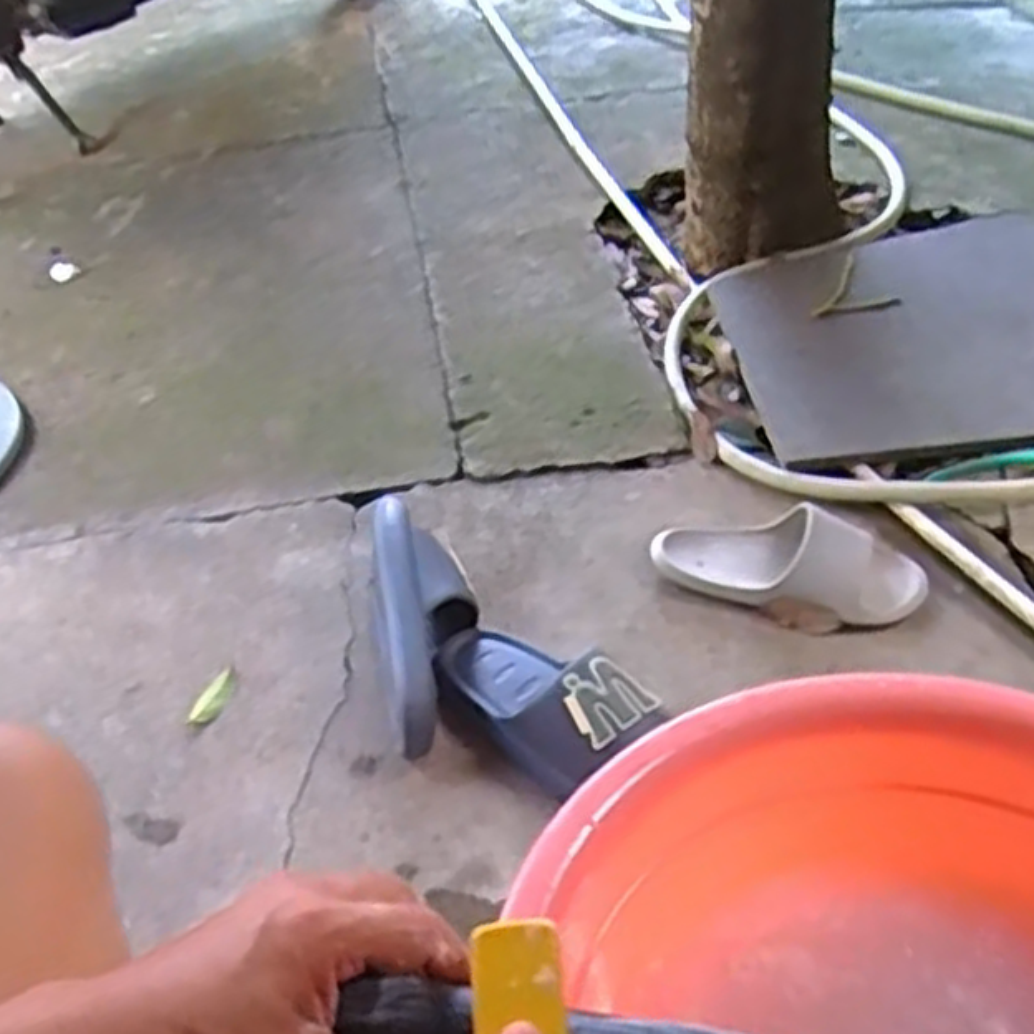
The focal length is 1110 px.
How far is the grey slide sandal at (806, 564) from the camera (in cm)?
118.9
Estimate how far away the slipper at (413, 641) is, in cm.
111.8
